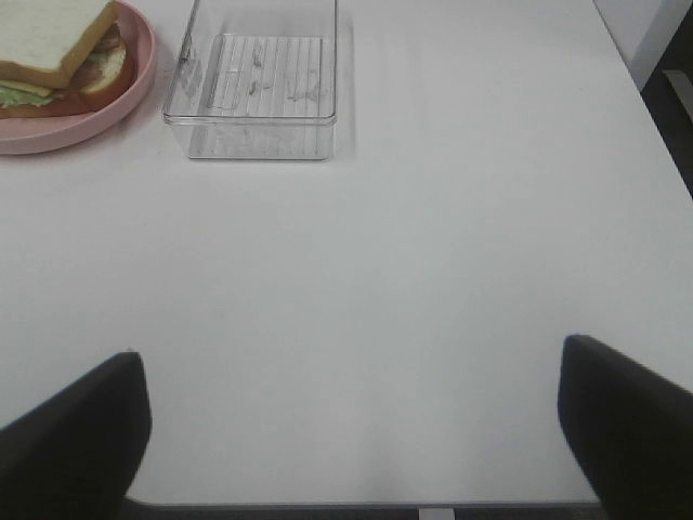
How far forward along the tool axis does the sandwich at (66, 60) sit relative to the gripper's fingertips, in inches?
Approximately 15.0 inches
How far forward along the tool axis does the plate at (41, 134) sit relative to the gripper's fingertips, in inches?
Approximately 13.0 inches
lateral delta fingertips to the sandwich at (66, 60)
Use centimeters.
22.4 centimeters left
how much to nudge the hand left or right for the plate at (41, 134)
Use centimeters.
23.0 centimeters left
